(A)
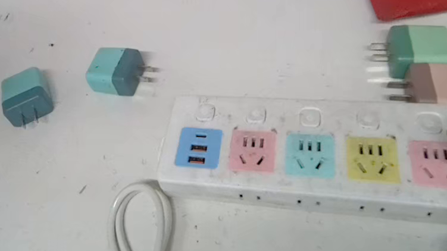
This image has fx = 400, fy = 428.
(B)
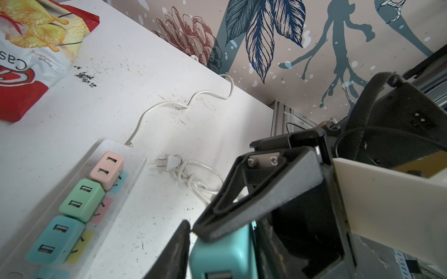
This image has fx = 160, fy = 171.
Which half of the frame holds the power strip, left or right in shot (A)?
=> right
